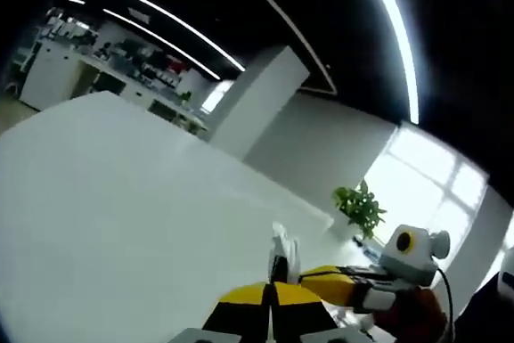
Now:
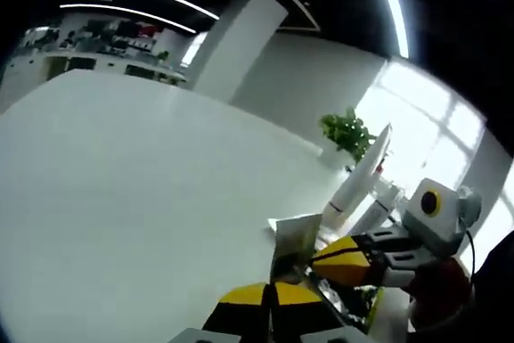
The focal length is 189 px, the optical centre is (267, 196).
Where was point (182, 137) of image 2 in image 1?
[223, 217]
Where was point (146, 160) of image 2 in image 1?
[200, 250]
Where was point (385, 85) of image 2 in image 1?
[393, 153]
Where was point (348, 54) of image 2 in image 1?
[361, 120]
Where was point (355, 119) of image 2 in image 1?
[368, 193]
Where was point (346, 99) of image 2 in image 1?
[357, 167]
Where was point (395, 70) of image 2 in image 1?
[404, 136]
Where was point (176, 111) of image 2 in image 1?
[210, 178]
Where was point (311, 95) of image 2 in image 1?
[322, 160]
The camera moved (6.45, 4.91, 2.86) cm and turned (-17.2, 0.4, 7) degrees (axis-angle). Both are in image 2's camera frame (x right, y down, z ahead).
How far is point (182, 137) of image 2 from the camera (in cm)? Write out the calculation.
Match in image 1: (223, 217)
Lens distortion: too large to triangulate
Depth: about 28.2 cm
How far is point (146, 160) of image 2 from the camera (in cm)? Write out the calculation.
Match in image 1: (200, 250)
Lens distortion: too large to triangulate
Depth: about 18.0 cm
